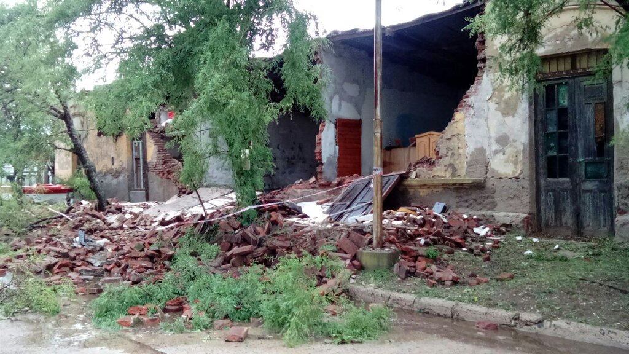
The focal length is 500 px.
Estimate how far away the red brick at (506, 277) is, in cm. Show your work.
Edges: (495, 278), (514, 275)
Physical size ≈ 24.4 cm
Apparent size = √((514 - 495)² + (278 - 275)²) = 19 px
Depth = focal length × physical size / apparent size = 500 × 24.4 / 19 = 642.1 cm
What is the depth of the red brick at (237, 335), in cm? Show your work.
Edges: (225, 335), (247, 335)
Physical size ≈ 20.7 cm
Apparent size = 247 - 225 = 22 px
Depth = focal length × physical size / apparent size = 500 × 20.7 / 22 = 470.5 cm
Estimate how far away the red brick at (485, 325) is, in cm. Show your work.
Edges: (476, 325), (498, 326)
Physical size ≈ 23.1 cm
Apparent size = √((498 - 476)² + (326 - 325)²) = 22 px
Depth = focal length × physical size / apparent size = 500 × 23.1 / 22 = 525.0 cm
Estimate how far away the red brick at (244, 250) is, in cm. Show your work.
Edges: (232, 253), (254, 248)
Physical size ≈ 34.9 cm
Apparent size = √((254 - 232)² + (253 - 248)²) = 23 px
Depth = focal length × physical size / apparent size = 500 × 34.9 / 23 = 758.7 cm
